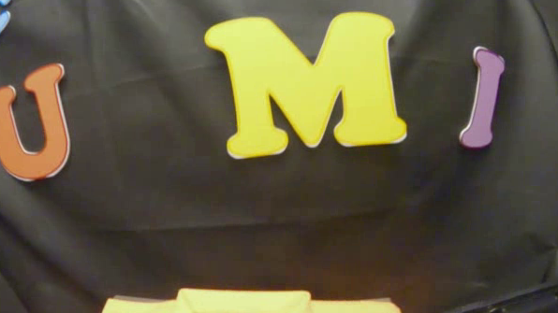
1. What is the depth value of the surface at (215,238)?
612 millimeters
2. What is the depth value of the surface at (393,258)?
683 millimeters
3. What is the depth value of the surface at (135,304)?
295 millimeters
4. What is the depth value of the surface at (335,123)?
567 millimeters
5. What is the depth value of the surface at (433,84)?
568 millimeters
